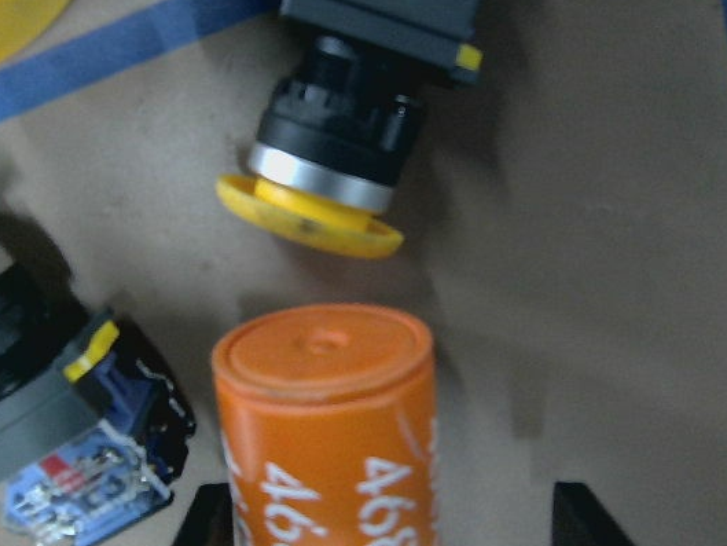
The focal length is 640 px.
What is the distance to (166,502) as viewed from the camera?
0.467 ft

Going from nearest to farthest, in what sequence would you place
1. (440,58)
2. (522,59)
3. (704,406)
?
(440,58), (522,59), (704,406)

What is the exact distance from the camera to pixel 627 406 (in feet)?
0.546

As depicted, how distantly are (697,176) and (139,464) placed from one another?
0.142 meters

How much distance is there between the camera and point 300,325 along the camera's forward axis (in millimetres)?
134

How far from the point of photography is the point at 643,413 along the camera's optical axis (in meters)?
0.167

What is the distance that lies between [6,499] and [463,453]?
109mm

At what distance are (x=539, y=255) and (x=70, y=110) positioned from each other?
113mm

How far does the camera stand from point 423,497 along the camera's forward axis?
0.410 feet

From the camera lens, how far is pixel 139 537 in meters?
0.175

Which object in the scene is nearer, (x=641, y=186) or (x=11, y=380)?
(x=11, y=380)

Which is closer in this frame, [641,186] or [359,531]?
[359,531]

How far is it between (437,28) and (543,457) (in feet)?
0.377

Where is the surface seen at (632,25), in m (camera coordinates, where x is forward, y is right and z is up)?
(0.138, 0.058, 0.054)

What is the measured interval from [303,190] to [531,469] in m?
0.104

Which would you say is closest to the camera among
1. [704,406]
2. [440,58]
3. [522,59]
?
[440,58]

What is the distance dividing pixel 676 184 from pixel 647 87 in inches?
0.94

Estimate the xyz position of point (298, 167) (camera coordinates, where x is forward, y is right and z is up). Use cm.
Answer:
(11.5, -1.2, 1.9)

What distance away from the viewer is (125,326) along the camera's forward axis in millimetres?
156

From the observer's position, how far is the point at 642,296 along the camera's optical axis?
157 millimetres

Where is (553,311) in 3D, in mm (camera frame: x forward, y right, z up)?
(158, 47, -9)

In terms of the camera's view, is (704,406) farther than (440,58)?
Yes

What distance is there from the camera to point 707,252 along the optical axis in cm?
15.4
